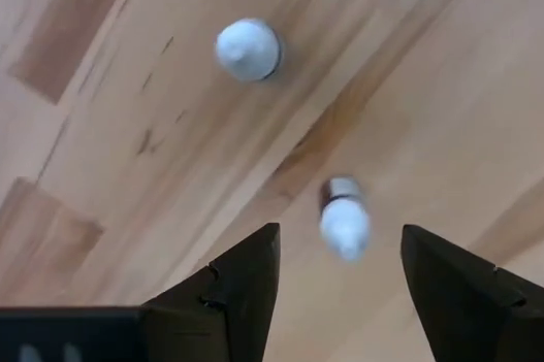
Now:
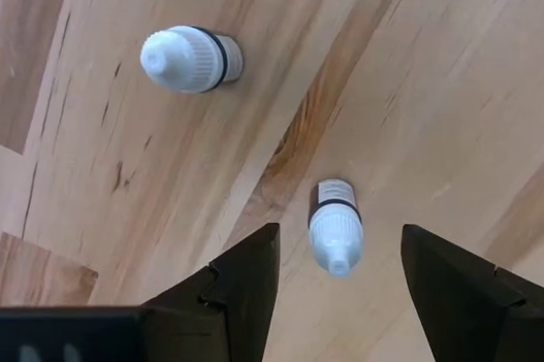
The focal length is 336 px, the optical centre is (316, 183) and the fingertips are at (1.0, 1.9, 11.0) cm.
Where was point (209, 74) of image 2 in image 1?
[267, 68]
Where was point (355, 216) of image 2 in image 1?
[364, 210]
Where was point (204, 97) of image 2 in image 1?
[244, 85]
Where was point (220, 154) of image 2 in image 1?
[246, 138]
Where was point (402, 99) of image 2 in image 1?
[422, 112]
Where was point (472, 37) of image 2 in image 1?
[496, 63]
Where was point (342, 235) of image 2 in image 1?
[353, 226]
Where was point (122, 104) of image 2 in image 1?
[165, 76]
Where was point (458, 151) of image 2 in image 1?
[460, 166]
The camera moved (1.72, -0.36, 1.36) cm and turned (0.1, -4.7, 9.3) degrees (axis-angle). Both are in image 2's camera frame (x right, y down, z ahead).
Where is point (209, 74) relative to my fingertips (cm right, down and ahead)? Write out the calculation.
Same point in image 1: (267, 68)
Lens distortion: small
Corrected for the turn = (267, 68) rotated by (-0.1, 4.7, -9.3) degrees = (277, 77)
Disparity in x = 277 - 209 = 68 px
Pixels from centre = 277 - 316 = -39 px
Depth = (focal length × move right - pixels from centre × move ahead) / disparity = (336 × 1.72 - (-39) × 1.36) / 68 = (577.92 - (-53.04)) / 68 = 630.96 / 68 = 9.3 cm
Right of the camera = (x - centre x) × depth / focal length = (209 - 316) × 9.3 / 336 = -3.0 cm
Down from the camera = (y - centre y) × depth / focal length = (74 - 183) × 9.3 / 336 = -3.0 cm
From the fingertips = (right, down, depth) - fingertips = (-3.0, -3.0, 9.3) - (1.0, 1.9, 11.0) = (-4.0, -4.9, -1.7) cm
If I closed now, would that point be between the fingertips? no
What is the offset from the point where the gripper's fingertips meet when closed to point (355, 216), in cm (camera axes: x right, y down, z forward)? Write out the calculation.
Same point in image 1: (364, 210)
Lens distortion: small
Corrected for the turn = (364, 210) rotated by (-0.1, 4.7, -9.3) degrees = (396, 201)
Disparity in x = 396 - 355 = 41 px
Pixels from centre = 396 - 316 = 80 px
Depth = (focal length × move right - pixels from centre × move ahead) / disparity = (336 × 1.72 - 80 × 1.36) / 41 = (577.92 - 108.8) / 41 = 469.12 / 41 = 11.4 cm
Right of the camera = (x - centre x) × depth / focal length = (355 - 316) × 11.4 / 336 = 1.3 cm
Down from the camera = (y - centre y) × depth / focal length = (216 - 183) × 11.4 / 336 = 1.1 cm
From the fingertips = (right, down, depth) - fingertips = (1.3, 1.1, 11.4) - (1.0, 1.9, 11.0) = (0.3, -0.8, 0.4) cm
If I closed now, would that point be between the fingertips? maybe
